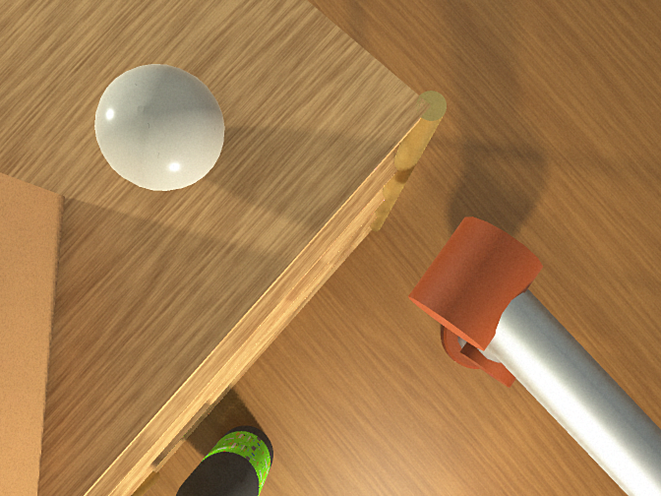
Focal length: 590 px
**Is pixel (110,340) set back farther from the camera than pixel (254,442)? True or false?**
false

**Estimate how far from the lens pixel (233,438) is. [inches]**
32.5

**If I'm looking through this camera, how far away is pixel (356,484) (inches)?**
35.3

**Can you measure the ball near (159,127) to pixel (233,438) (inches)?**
24.9

